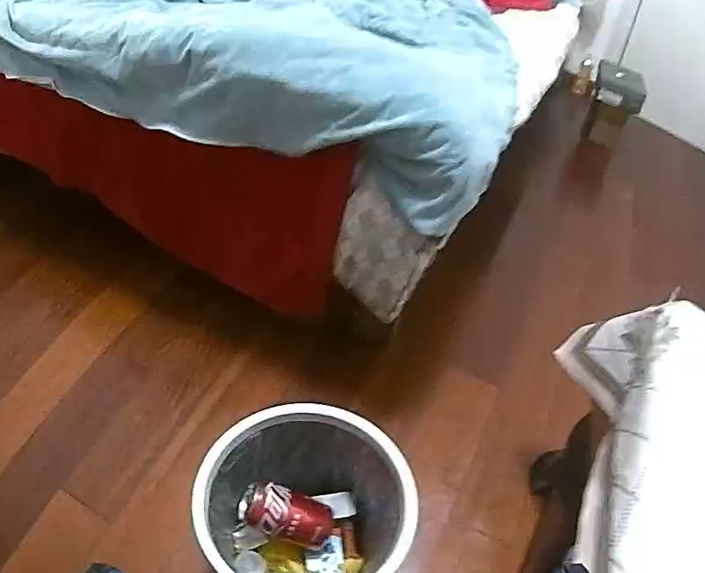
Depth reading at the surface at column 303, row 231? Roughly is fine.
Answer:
0.86 m
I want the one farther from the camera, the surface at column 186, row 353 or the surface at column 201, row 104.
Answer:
the surface at column 186, row 353
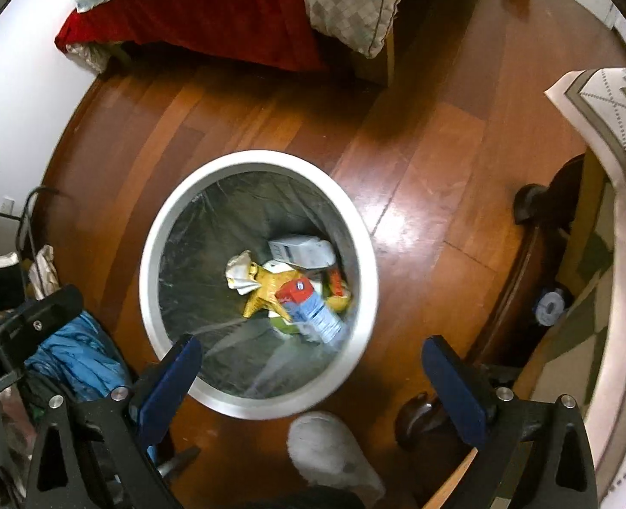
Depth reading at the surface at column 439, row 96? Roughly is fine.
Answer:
0.47 m
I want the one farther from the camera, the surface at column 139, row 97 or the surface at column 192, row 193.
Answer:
the surface at column 139, row 97
